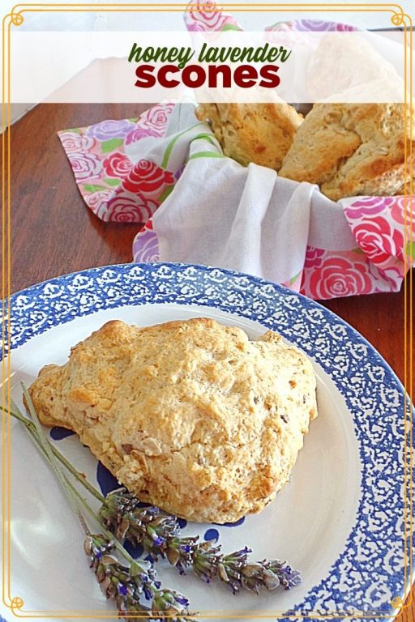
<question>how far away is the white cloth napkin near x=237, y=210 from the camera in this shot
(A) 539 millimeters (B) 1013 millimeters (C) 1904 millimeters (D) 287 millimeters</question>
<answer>(A)</answer>
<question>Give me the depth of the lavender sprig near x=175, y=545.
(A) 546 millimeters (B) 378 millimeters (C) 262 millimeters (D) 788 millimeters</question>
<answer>(B)</answer>
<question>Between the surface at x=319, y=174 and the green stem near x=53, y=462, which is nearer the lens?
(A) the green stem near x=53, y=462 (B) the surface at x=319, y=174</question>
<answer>(A)</answer>
